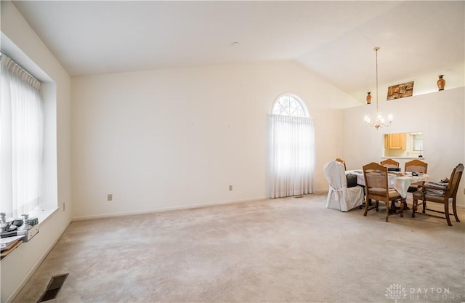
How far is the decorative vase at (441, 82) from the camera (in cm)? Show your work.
Opposite edges: (441, 74), (441, 90)
Physical size ≈ 33.7 cm
Size in the image = 90 - 74 = 16 px
Focal length ≈ 220 px
Depth = focal length × physical size / size in the image = 220 × 33.7 / 16 = 463.4 cm
